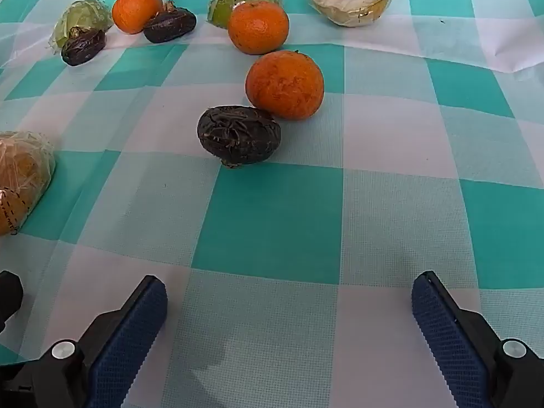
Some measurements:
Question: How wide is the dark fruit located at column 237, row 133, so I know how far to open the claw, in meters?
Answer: ~0.035 m

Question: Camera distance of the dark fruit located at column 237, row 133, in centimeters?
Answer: ~13.7 cm

